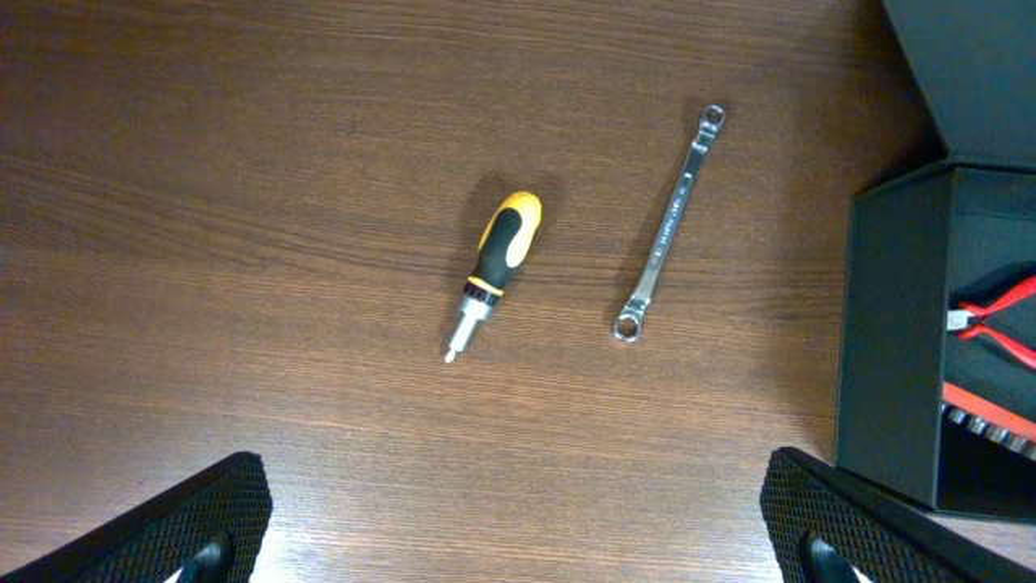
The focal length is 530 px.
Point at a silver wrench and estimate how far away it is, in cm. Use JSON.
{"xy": [627, 329], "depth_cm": 35.0}
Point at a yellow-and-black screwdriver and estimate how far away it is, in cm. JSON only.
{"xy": [512, 227], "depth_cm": 32.4}
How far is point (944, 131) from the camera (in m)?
0.276
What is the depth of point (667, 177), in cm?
35.5
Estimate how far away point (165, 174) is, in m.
0.364
